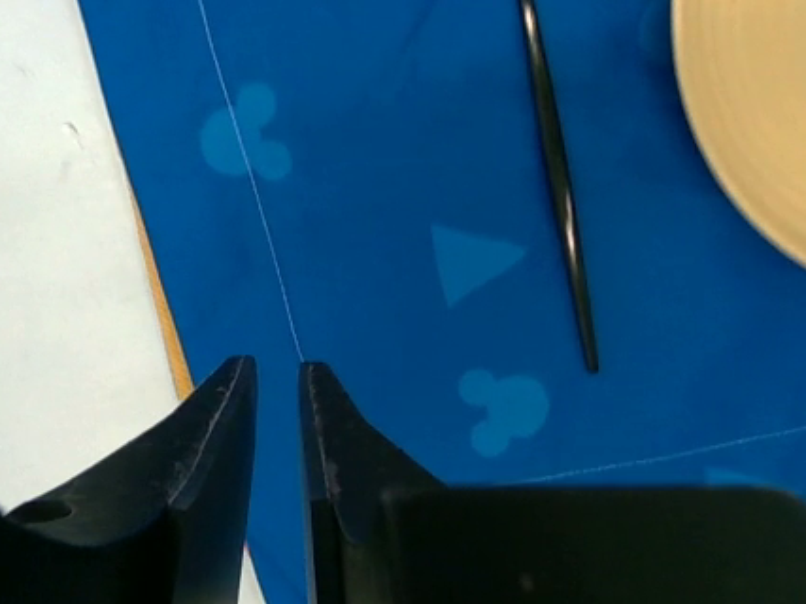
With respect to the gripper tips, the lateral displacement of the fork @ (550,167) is 9.1 centimetres to the right.
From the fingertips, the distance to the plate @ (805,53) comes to 21.0 centimetres.
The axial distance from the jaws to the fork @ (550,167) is 11.5 centimetres.
